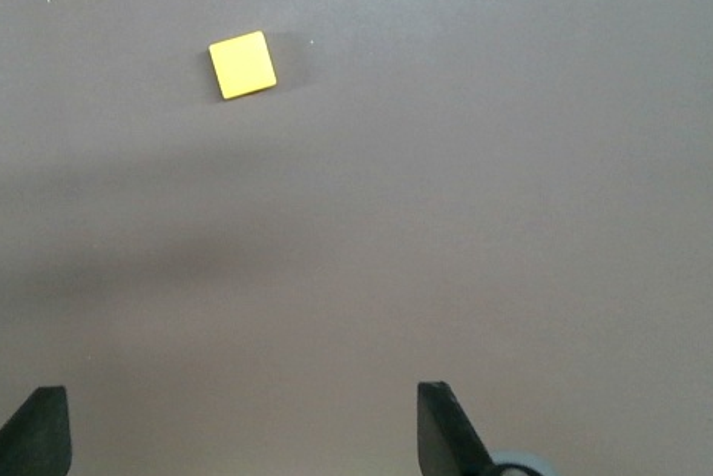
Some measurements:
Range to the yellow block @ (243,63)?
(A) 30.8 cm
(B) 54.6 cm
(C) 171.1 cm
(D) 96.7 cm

(B) 54.6 cm

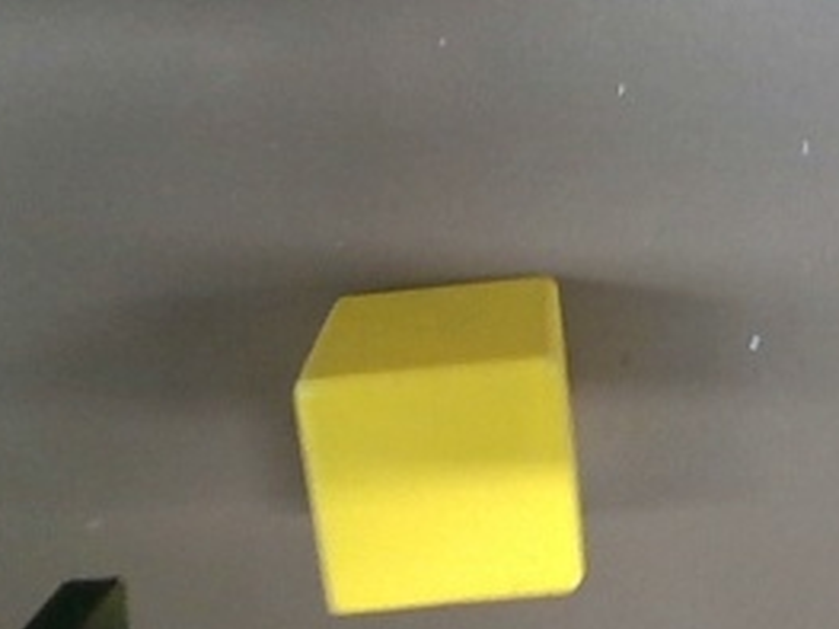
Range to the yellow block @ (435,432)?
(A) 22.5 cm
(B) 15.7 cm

(A) 22.5 cm

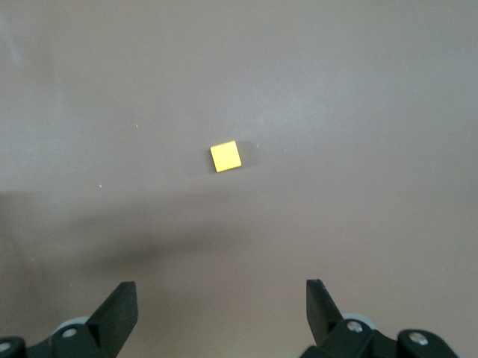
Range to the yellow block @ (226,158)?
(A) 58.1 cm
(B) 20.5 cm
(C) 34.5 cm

(A) 58.1 cm

